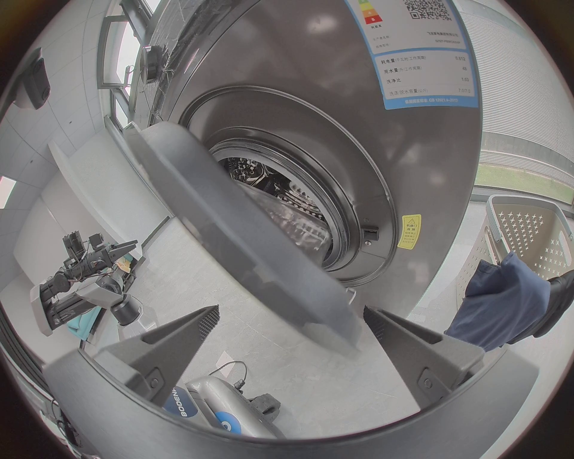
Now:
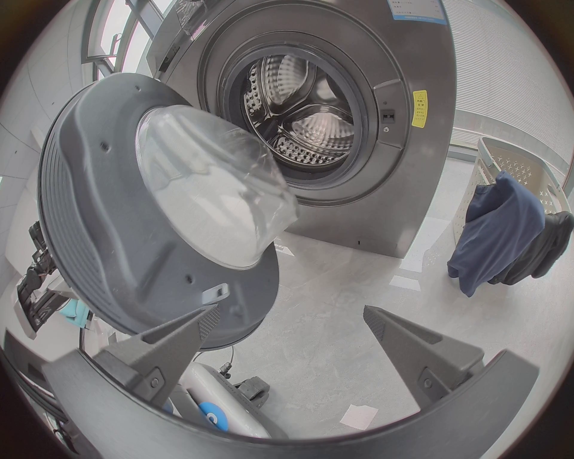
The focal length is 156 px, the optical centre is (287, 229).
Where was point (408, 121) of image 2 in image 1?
[393, 240]
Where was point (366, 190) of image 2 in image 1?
[352, 282]
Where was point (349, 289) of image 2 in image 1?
[340, 355]
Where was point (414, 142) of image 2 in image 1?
[399, 259]
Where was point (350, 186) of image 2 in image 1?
[335, 275]
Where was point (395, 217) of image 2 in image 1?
[383, 303]
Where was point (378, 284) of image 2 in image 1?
[370, 351]
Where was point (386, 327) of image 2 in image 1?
on the gripper
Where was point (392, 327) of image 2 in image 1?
on the gripper
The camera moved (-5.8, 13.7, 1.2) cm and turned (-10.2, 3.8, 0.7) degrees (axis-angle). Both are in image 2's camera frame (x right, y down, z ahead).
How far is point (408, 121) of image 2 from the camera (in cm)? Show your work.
Match in image 1: (393, 240)
Lens distortion: too large to triangulate
Depth by eye ≈ 15.8 cm
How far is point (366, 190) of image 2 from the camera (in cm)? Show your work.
Match in image 1: (352, 282)
Lens distortion: too large to triangulate
Depth by eye ≈ 31.2 cm
